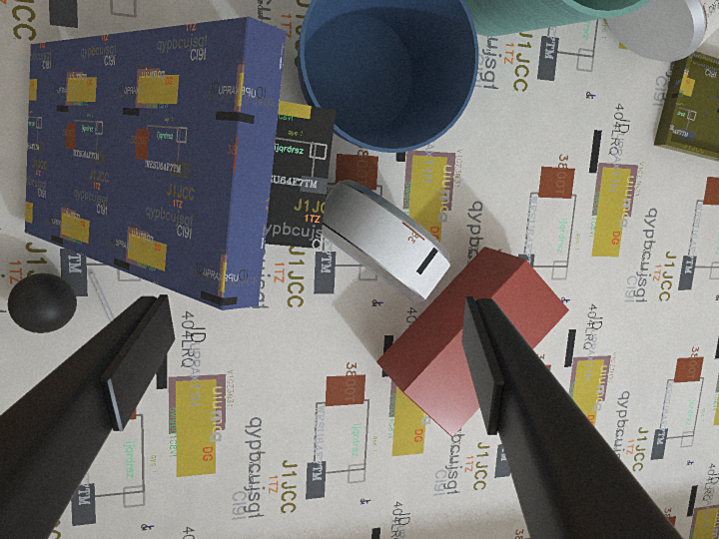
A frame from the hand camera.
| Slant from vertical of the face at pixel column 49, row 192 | 35 degrees |
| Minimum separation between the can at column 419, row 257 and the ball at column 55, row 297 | 14.3 centimetres |
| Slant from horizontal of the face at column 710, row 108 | 0 degrees |
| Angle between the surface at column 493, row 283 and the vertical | 1 degree |
